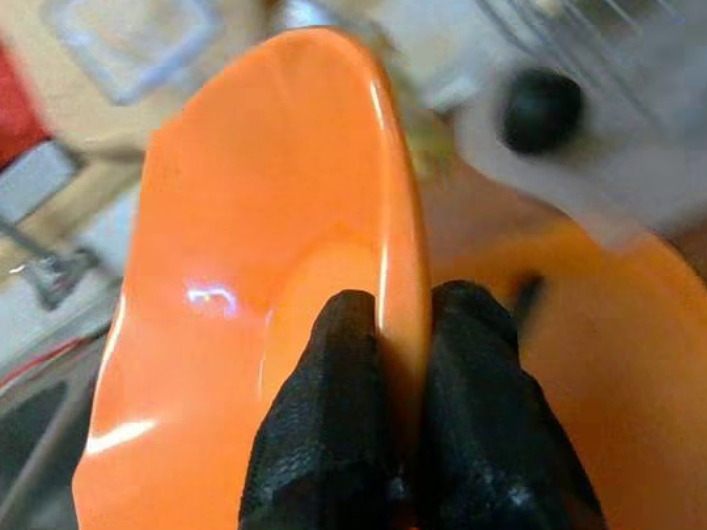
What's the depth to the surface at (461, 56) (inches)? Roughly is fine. 19 inches
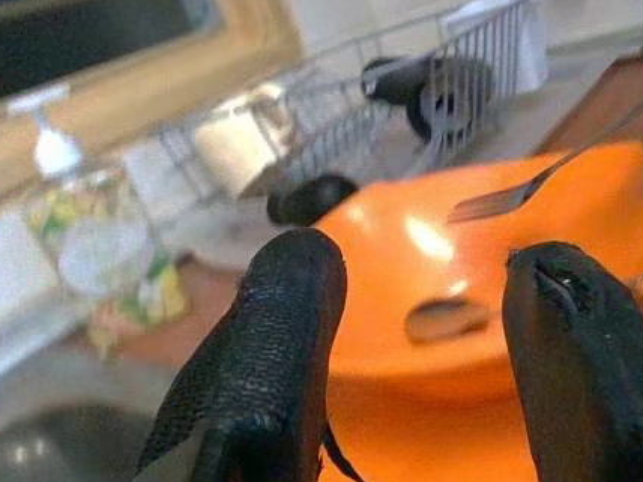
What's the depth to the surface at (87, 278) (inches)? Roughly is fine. 17 inches
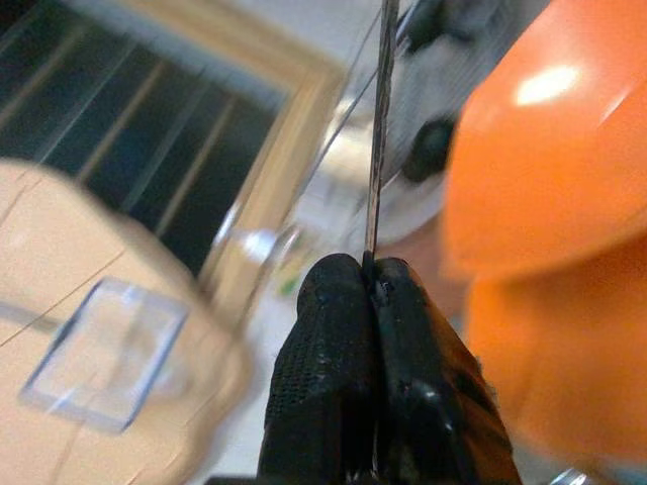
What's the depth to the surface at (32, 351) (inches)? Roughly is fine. 16 inches
